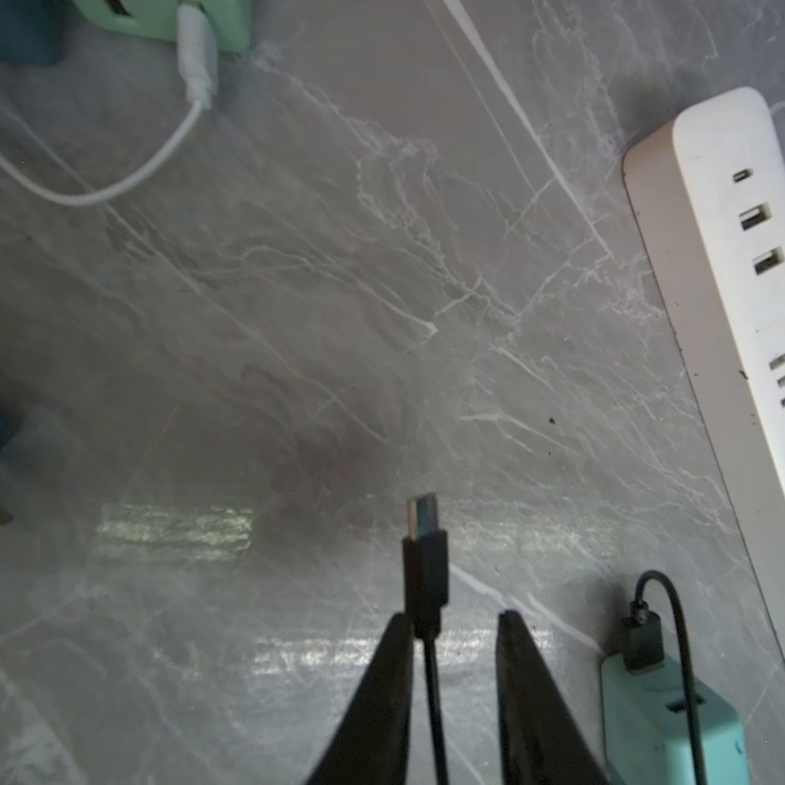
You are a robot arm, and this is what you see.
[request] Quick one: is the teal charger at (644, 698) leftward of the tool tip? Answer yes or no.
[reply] no
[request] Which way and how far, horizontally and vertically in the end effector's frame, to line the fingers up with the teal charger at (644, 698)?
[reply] 5.8 centimetres to the right and 5.6 centimetres down
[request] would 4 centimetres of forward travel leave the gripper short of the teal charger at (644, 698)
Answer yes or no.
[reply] no
